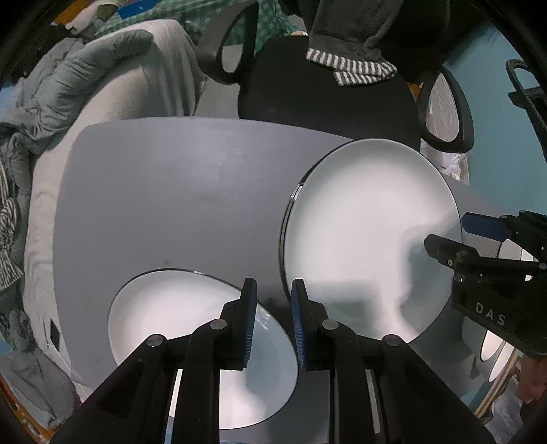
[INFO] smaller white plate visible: Yes.
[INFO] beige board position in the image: Beige board not found.
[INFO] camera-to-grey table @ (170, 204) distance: 16.7 centimeters.
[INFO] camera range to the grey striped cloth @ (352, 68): 38.8 centimeters.
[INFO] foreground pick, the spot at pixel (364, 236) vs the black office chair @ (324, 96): The spot at pixel (364, 236).
